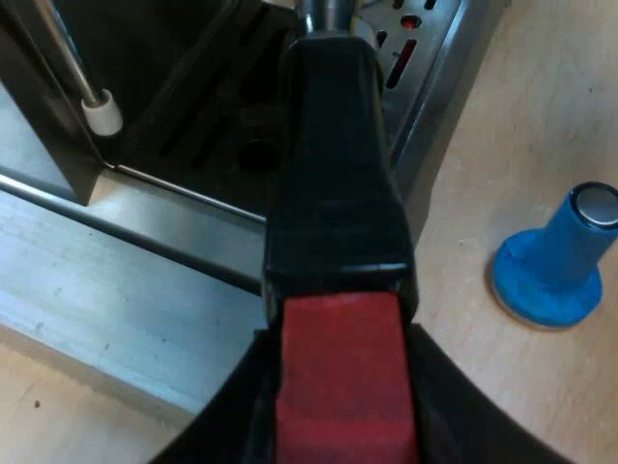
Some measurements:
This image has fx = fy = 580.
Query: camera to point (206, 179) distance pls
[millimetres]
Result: 253mm or so.
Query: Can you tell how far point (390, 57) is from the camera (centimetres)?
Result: The depth is 29.2cm.
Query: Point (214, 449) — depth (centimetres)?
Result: Approximately 7.7cm.
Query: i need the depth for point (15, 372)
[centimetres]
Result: It's 26.7cm away.
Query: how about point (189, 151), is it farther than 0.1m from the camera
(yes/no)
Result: Yes
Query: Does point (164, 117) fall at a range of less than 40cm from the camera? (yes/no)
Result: Yes
